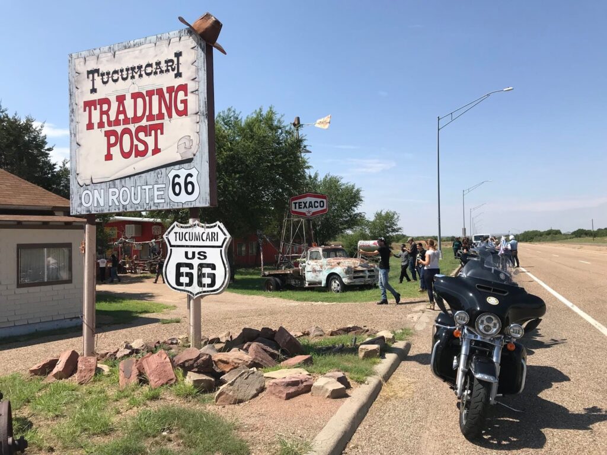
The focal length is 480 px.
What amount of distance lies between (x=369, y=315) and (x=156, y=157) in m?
6.48

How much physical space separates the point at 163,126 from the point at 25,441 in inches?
173

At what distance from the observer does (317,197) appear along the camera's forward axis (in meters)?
24.0

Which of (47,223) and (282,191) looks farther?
(282,191)

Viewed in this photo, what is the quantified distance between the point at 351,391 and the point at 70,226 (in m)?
9.86

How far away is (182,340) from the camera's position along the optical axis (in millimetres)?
8016

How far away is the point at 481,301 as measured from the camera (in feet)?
14.1

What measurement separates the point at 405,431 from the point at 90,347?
16.0ft

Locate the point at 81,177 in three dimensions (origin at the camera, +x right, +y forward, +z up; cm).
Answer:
(-337, 732, 76)

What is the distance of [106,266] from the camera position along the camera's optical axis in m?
26.7

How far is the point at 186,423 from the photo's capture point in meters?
4.21

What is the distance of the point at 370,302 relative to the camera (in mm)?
13812

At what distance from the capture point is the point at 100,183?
7.20 meters

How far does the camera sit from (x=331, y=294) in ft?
55.4

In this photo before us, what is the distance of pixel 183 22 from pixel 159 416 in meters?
4.99

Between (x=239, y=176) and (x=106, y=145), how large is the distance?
16.1m

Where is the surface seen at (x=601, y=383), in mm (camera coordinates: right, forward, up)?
(3536, 5707, -1851)

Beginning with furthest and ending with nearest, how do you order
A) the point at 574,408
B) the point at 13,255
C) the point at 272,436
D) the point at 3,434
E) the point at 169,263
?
the point at 13,255, the point at 169,263, the point at 574,408, the point at 272,436, the point at 3,434

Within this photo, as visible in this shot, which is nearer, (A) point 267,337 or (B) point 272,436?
(B) point 272,436

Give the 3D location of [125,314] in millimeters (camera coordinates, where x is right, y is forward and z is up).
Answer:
(-4918, 13344, -2422)

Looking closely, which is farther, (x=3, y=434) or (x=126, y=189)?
(x=126, y=189)

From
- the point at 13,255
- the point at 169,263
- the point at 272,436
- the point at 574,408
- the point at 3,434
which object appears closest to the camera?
the point at 3,434

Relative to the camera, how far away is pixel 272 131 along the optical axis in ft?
83.5
